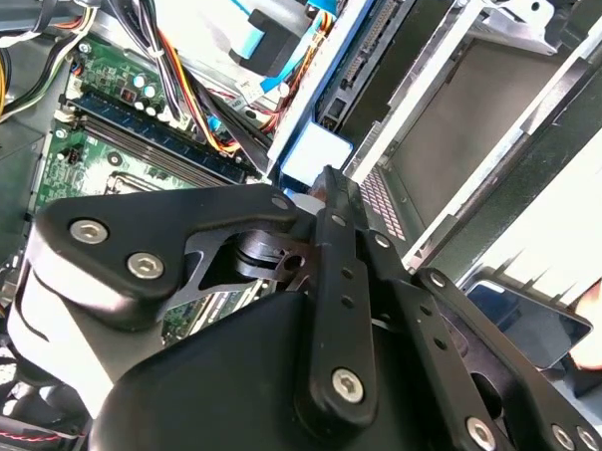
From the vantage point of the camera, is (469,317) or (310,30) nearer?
(469,317)

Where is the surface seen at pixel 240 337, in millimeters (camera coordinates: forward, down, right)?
(72, 20, -11)

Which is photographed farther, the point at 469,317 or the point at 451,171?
the point at 451,171

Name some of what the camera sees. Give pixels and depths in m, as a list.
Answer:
- disk [312,151]: 0.174 m

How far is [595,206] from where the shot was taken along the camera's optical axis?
361 mm

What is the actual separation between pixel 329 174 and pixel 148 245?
0.301 ft

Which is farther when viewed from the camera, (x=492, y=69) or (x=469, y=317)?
(x=492, y=69)

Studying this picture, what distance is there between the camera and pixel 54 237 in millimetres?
68

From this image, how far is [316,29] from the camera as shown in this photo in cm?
21.4

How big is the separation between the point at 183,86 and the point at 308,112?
107mm

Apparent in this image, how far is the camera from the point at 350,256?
102 millimetres

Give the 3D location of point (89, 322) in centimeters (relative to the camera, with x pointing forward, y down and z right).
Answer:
(6.9, 1.7, -3.7)

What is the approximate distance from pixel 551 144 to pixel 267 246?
0.396 feet

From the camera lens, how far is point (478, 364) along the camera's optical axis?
10.3 centimetres

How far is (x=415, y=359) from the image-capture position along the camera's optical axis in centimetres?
8.1

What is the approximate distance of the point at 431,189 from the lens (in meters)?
0.245

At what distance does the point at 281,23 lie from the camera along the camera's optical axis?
0.950ft

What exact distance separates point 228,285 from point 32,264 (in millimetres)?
50
